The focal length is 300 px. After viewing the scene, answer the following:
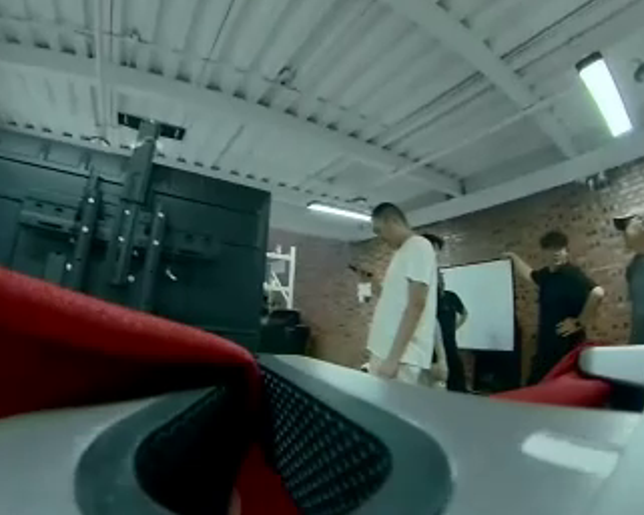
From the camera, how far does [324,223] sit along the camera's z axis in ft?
15.241

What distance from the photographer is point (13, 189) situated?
61.4cm

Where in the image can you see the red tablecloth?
(41, 325)

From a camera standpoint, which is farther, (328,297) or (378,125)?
(328,297)

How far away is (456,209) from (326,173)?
169.4 centimetres

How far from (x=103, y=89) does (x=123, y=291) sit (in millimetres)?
1828

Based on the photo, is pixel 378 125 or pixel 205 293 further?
pixel 378 125

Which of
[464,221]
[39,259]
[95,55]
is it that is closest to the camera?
[39,259]

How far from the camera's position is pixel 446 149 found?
2.821 m

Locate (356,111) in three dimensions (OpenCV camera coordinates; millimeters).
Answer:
(340, -1251, 2478)

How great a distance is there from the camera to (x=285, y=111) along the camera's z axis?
95.78 inches

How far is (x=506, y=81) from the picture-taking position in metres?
1.852

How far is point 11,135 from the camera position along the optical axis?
2.006ft

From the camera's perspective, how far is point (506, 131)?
2.763m

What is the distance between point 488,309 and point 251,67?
299.6 cm

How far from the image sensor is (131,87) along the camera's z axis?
5.508 feet

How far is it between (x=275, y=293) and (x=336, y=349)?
5.940 feet

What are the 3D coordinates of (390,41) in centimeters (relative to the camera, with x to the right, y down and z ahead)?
(51.9, -137.9, 171.7)
